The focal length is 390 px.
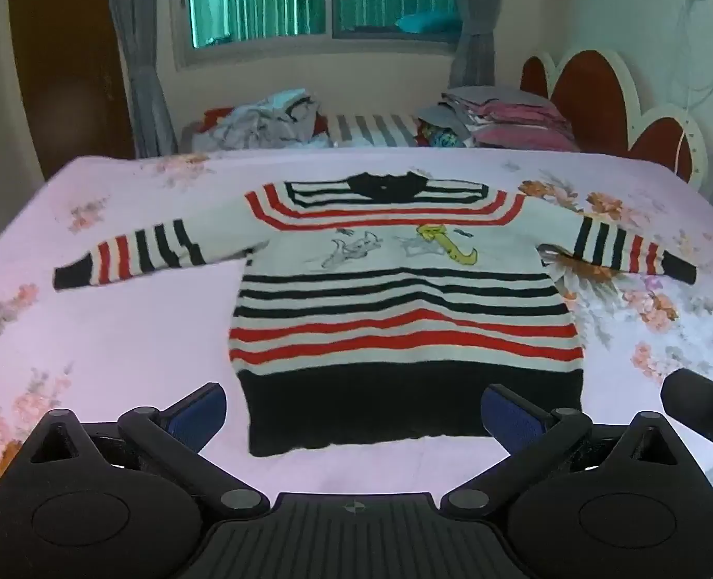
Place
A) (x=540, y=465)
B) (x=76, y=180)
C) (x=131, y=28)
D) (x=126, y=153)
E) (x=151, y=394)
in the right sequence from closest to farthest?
(x=540, y=465) < (x=151, y=394) < (x=76, y=180) < (x=131, y=28) < (x=126, y=153)

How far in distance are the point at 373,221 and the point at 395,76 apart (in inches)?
67.99

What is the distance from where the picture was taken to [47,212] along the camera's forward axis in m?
0.658

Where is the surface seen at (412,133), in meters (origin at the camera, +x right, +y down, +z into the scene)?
(0.280, -0.775, 1.820)

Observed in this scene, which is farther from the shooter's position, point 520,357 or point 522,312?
point 522,312

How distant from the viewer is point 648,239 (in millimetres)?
613

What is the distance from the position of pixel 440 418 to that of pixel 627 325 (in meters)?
0.322

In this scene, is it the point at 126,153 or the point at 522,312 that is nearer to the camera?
the point at 522,312

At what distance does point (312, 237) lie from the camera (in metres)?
0.598

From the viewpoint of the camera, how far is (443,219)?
63.8cm

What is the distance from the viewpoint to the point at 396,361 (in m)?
0.407

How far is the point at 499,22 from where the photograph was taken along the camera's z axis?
1.740 m

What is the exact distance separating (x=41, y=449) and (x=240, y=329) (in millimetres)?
387

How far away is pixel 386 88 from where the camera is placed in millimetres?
1989

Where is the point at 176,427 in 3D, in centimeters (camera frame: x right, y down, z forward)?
(-5.1, 3.9, 9.8)

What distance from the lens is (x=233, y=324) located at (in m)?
0.451

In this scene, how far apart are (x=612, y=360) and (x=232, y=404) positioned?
449 millimetres

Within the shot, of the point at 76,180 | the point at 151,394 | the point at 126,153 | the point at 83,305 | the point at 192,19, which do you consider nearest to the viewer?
the point at 151,394

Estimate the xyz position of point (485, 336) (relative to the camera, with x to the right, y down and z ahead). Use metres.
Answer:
(0.149, 0.055, 0.433)

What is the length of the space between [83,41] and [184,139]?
0.960m

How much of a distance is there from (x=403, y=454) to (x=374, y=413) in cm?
5.1

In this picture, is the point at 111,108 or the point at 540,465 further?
the point at 111,108

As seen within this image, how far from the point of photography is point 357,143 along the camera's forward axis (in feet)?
5.571
